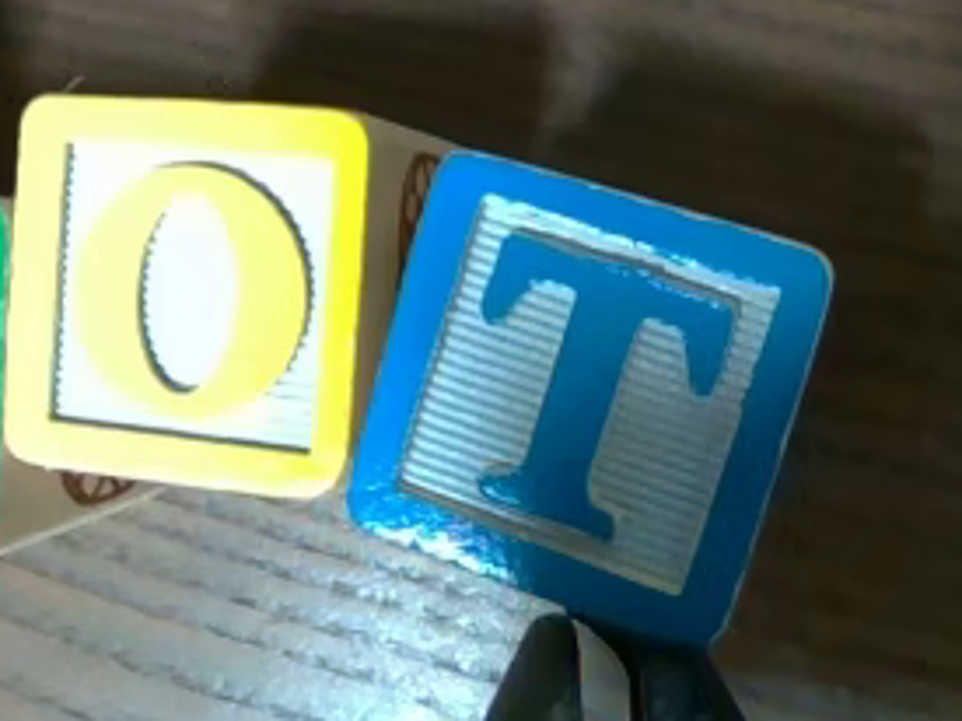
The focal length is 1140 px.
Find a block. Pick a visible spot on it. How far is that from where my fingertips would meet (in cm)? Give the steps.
Where the fingertips would meet: pixel (577, 716), depth ≈ 9.5 cm
Block: pixel (610, 320), depth ≈ 8.5 cm
Ahead = object depth - fingertip depth = 8.5 - 9.5 = -1.0 cm
Right of the fingertips ≈ 0.2 cm
Down from the fingertips ≈ -3.3 cm
Distance = √(ahead² + right² + down²) = √((-1.0)² + 0.2² + (-3.3)²) = 3.5 cm
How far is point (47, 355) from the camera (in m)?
0.090
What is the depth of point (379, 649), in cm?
11.8
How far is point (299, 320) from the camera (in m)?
0.087
